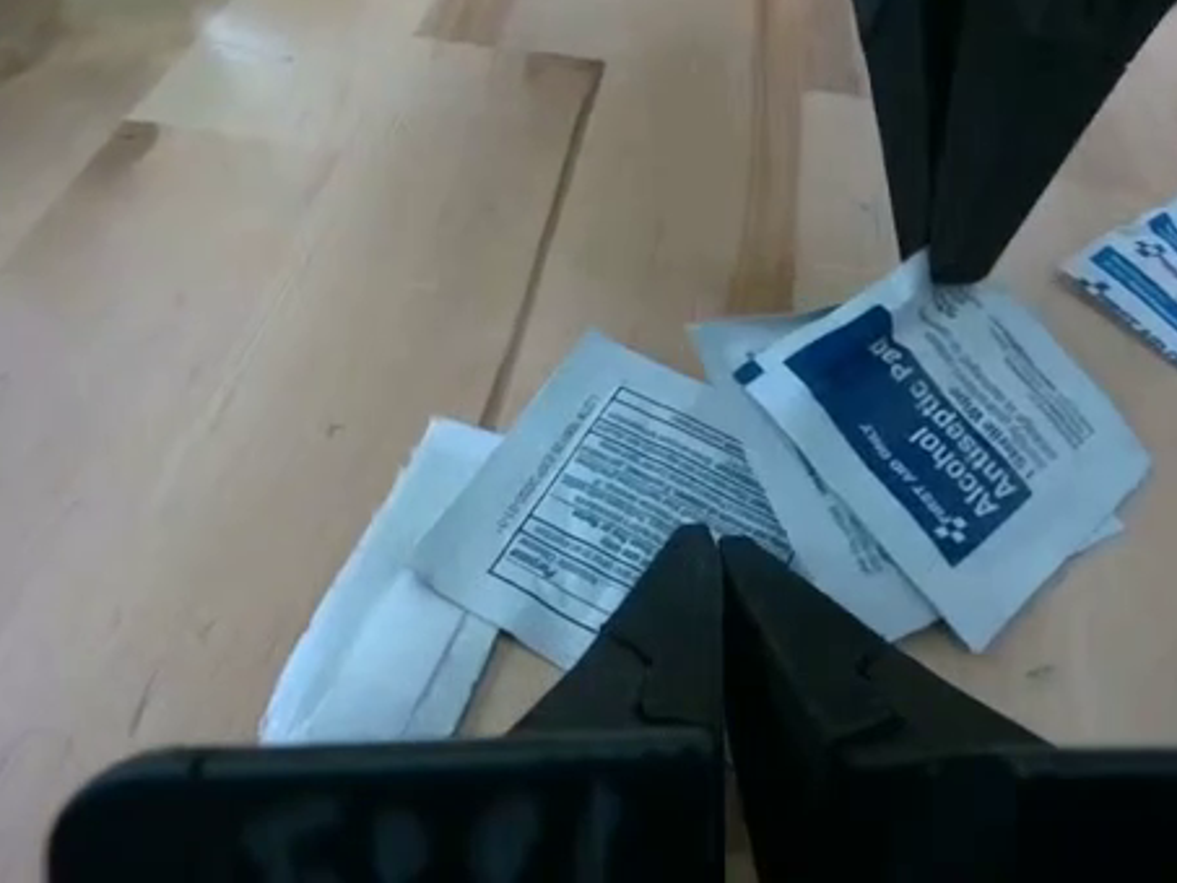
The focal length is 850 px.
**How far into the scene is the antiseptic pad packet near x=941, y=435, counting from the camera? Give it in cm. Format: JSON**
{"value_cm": 12.3}

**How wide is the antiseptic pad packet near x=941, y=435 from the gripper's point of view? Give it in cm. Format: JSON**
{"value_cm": 4.8}

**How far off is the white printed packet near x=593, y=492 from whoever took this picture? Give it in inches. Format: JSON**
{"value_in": 4.7}

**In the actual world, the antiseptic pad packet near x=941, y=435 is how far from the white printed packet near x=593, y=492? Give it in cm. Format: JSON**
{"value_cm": 5.1}

